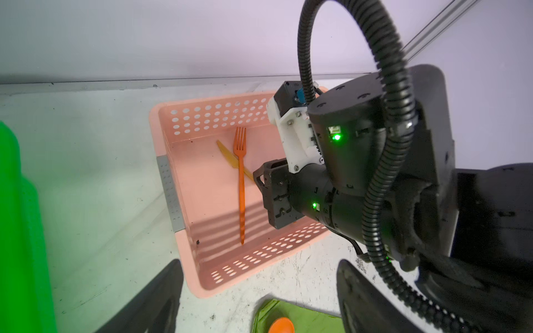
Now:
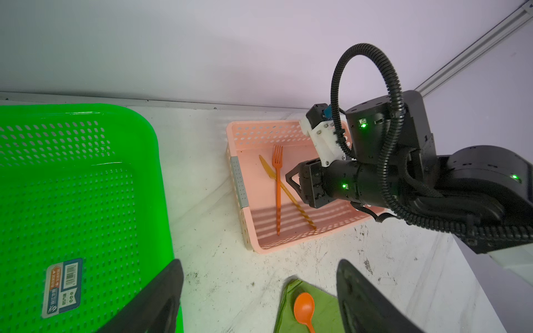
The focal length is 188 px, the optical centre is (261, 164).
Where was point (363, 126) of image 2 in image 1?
moved
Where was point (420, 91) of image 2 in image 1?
[420, 41]
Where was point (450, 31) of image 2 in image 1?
out of view
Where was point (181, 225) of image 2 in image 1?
[105, 256]
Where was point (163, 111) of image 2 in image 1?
[72, 97]
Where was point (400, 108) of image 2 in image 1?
moved
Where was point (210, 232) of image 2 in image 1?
[149, 258]
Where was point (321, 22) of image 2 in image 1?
out of view
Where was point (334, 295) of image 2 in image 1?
[320, 308]
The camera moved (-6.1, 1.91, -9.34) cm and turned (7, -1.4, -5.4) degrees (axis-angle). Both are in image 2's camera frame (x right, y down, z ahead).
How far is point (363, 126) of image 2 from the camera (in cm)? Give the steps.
Same point in image 1: it moved, so can't triangulate
Depth ≈ 20.3 cm
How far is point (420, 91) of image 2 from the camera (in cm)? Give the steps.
Same point in image 1: (420, 41)
Lens distortion: small, but non-square pixels can throw off triangulation
Depth ≈ 62.2 cm
